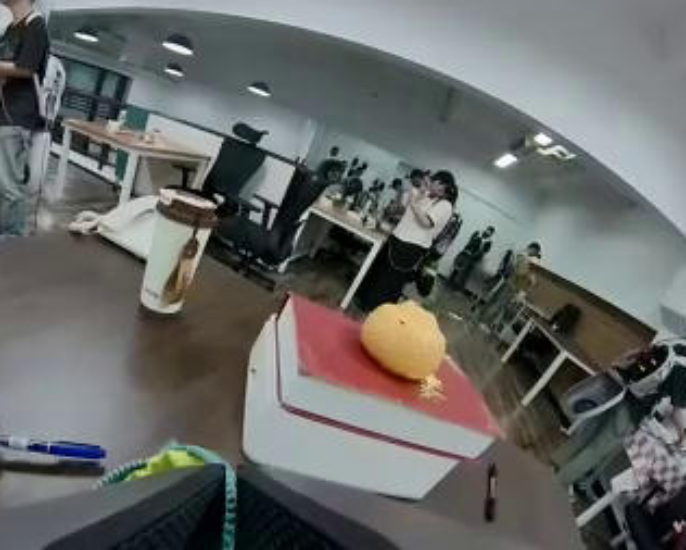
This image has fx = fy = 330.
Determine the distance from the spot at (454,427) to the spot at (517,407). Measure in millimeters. 3602 mm.
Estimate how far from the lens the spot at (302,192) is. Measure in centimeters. 246 cm.
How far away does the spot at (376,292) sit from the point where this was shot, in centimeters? 309 cm.
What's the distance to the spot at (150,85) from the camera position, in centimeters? 487 cm.
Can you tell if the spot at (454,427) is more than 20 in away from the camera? No.
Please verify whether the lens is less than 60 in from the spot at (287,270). No.
